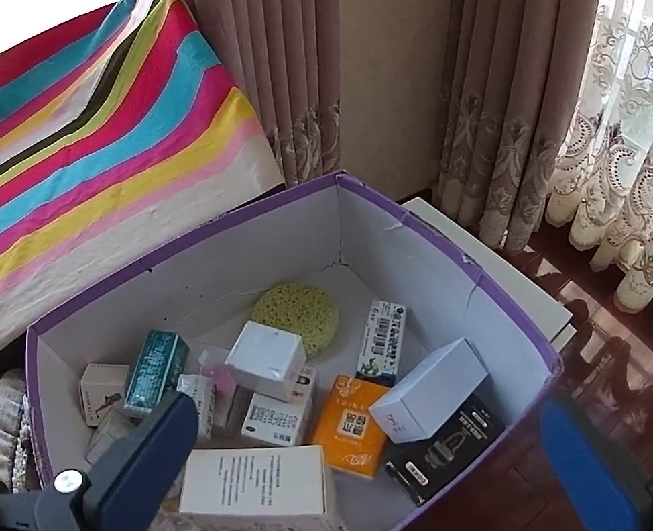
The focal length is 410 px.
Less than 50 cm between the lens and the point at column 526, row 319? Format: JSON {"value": true}
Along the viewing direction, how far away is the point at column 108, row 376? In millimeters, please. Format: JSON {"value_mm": 299}
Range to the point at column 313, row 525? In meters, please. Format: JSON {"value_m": 0.223}
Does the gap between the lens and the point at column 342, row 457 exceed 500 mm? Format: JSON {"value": false}
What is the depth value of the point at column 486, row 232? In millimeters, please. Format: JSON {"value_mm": 1007}
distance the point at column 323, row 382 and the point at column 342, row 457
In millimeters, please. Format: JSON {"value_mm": 79}
